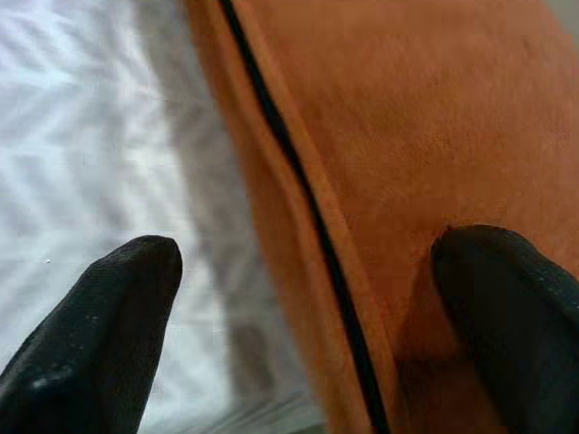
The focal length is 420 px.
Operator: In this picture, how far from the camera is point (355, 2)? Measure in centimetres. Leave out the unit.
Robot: 13.1
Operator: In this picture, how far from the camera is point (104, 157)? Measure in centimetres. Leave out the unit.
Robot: 16.2
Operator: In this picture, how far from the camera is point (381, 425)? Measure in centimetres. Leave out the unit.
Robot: 8.4
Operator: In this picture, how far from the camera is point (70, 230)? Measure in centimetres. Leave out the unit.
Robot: 14.5
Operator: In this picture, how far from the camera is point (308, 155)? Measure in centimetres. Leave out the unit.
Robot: 10.3
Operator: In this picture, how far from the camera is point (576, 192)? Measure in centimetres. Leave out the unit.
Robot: 11.6
